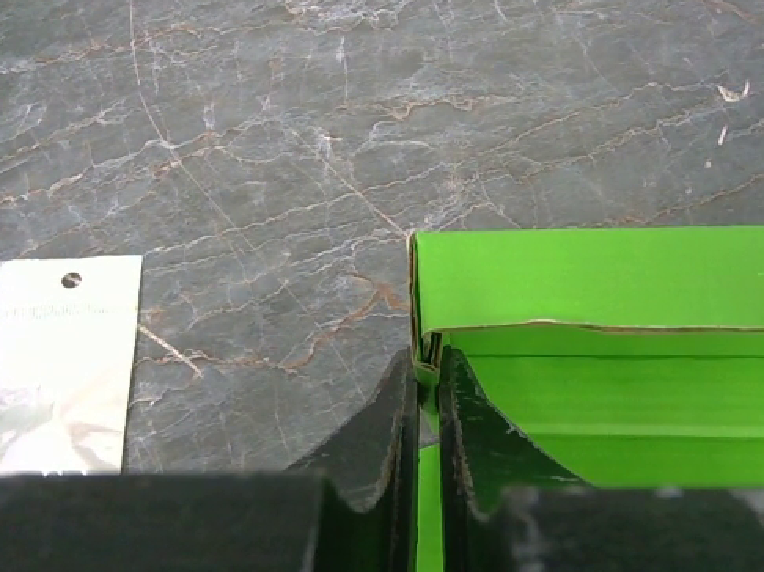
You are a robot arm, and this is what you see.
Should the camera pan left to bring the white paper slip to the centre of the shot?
yes

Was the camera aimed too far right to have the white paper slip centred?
yes

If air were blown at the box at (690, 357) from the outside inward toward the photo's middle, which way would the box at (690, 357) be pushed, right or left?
left

